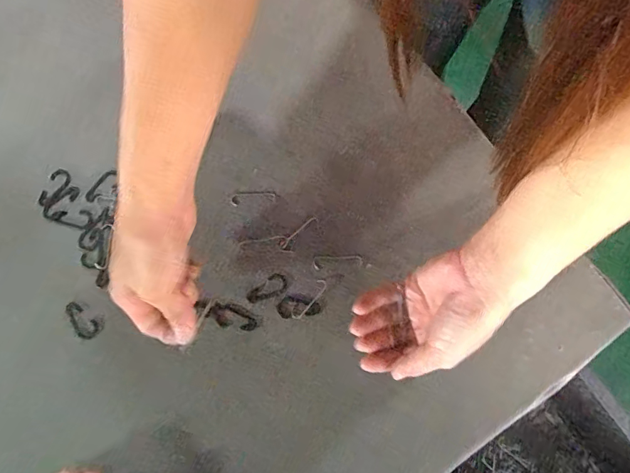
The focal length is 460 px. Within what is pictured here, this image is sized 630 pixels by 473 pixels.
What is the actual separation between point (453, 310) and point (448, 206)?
137 millimetres

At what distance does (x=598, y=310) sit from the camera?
375 millimetres

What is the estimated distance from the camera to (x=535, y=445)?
0.494m

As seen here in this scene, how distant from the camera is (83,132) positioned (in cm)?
45.4

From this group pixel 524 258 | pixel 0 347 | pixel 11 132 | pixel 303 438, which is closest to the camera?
pixel 524 258

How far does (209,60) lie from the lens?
0.288 m

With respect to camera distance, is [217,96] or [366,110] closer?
[217,96]

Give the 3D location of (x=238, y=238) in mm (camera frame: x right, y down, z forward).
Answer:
(-67, 2, 418)

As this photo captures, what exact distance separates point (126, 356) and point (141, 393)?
0.034 meters

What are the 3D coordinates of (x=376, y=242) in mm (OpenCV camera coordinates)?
(55, 5, 406)

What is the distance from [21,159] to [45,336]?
0.167 meters

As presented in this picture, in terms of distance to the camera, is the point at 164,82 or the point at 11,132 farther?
the point at 11,132

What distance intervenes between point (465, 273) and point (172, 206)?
19.4 centimetres

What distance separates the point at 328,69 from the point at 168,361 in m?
0.304

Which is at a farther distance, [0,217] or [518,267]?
[0,217]

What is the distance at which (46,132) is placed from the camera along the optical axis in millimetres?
457

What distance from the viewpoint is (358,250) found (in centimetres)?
40.5

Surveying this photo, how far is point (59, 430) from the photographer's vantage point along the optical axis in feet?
1.268

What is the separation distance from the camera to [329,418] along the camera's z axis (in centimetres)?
37.4

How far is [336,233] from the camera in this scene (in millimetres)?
412

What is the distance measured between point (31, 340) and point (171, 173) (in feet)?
0.747

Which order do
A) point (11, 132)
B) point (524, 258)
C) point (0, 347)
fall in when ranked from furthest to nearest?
point (11, 132)
point (0, 347)
point (524, 258)

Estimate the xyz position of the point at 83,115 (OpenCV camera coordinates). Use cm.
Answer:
(-22.0, -11.6, 46.0)
